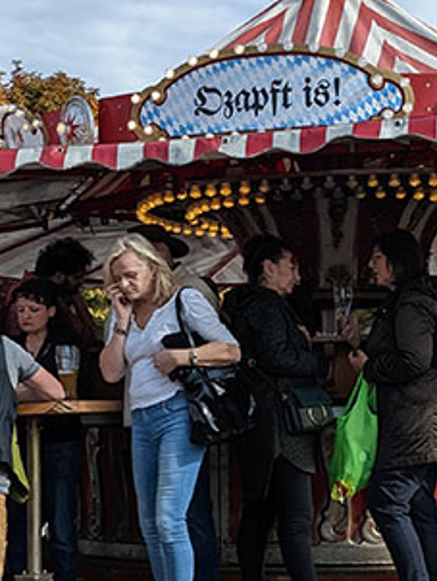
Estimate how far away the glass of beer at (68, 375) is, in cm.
618.8
